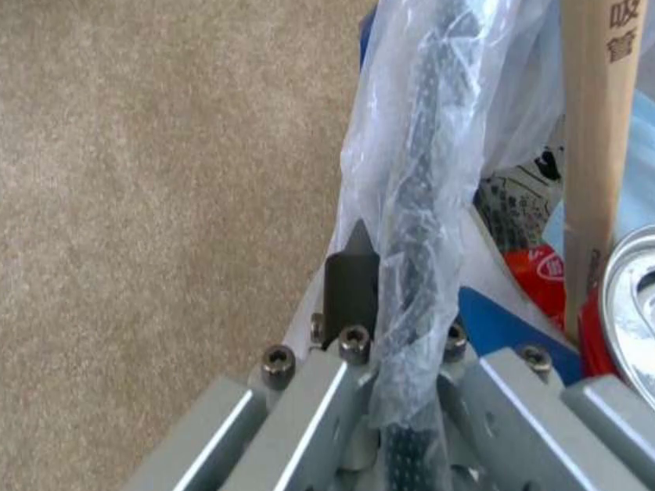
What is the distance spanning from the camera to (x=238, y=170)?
1.535ft

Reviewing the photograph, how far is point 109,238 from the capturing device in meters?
0.423

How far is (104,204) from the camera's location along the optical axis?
16.99 inches

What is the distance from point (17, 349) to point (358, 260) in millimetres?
411

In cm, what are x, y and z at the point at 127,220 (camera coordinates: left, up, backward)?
(22.3, 2.1, -43.1)

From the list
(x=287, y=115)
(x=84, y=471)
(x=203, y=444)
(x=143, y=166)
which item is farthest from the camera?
(x=287, y=115)

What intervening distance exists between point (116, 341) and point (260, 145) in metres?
0.232

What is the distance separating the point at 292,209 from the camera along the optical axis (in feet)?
1.524

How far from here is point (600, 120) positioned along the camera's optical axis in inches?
4.31

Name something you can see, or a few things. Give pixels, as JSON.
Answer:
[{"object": "clear bag", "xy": [403, 145]}]

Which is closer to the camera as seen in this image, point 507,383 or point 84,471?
point 507,383

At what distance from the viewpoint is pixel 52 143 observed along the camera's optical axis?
44.3 cm

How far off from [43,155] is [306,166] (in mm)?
299

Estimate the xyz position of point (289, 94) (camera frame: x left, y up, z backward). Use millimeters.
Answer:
(51, 151, -510)

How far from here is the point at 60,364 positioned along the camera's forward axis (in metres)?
0.381

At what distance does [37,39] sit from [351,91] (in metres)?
0.396

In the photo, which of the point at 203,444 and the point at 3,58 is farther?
the point at 3,58

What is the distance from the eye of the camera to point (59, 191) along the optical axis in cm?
42.9
